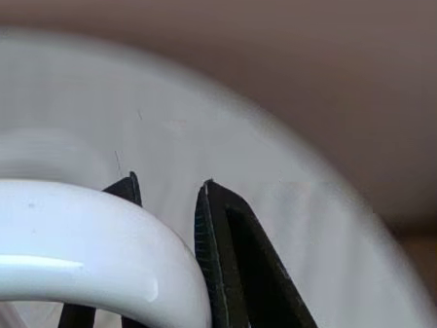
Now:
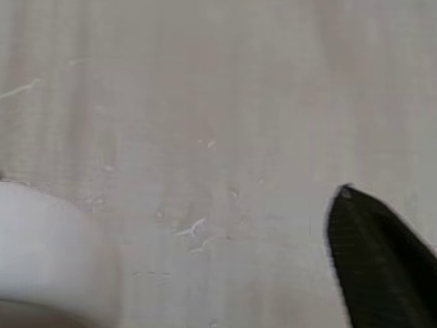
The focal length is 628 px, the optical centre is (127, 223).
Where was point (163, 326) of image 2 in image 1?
out of view
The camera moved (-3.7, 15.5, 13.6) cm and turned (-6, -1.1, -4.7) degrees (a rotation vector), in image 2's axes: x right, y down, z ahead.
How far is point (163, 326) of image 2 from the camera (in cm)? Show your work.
In image 1: out of view, so can't triangulate
Depth by eye ≈ 15.3 cm
